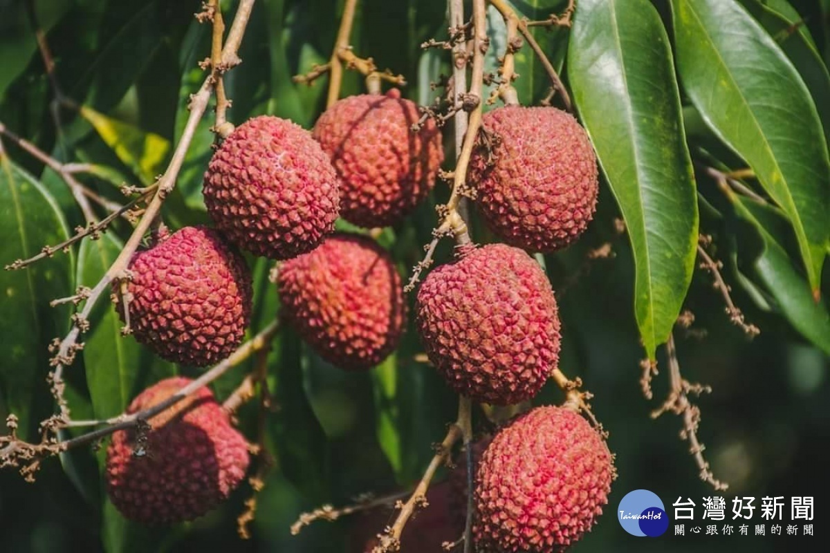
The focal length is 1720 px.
Wider than 1 centimeter? I mean the lychee fruit seen at <490, 323>. yes
Tell me how wide the green leaf seen at <108, 344> is. about 2.4 centimeters
Where along the depth axis is the lychee fruit seen at <490, 323>, counting from the camera? about 38.0 centimeters
What is the distance between the camera and the thin twig seen at <688, 414>? about 42.7 centimeters
